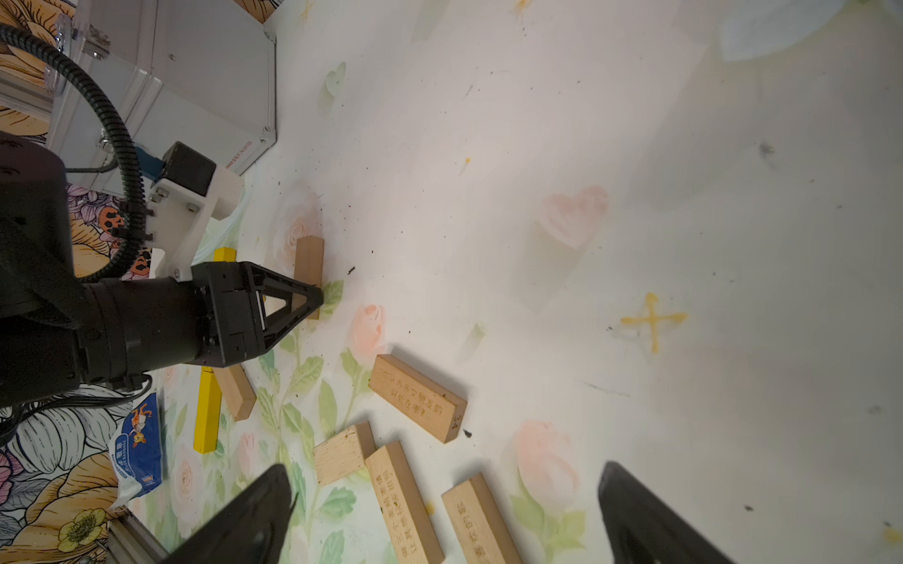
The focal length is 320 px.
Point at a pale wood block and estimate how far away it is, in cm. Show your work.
Position in the image: (406, 388)
Edge pixels: (405, 414), (428, 378)
Size in pixels = √((428 - 405)² + (414 - 378)²) = 43 px
True size ≈ 2.8 cm
Depth = focal length · true size / size in pixels = 320 · 2.8 / 43 = 20.8 cm
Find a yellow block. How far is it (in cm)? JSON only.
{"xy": [208, 396], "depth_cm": 40.0}
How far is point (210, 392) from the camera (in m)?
0.401
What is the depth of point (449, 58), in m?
0.253
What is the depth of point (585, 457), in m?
0.167
